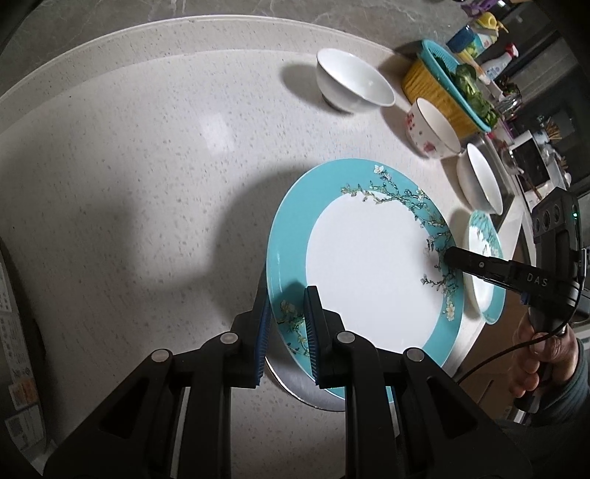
The camera sees the large turquoise-rimmed plate at (x=368, y=258) at a depth of 16.4 centimetres.
Of the round metal disc at (x=302, y=391) and the plain white bowl at (x=350, y=82), the one with the larger depth is the plain white bowl.
The camera sees the spot at pixel (x=453, y=203) at a depth of 35.9 centimetres.
The estimated depth of the spot at pixel (x=379, y=336) from the camera is 15.0 centimetres.
Taking the speckled counter at (x=147, y=184) as the reference, the spot at pixel (x=306, y=66) is farther away by 13.5 centimetres.
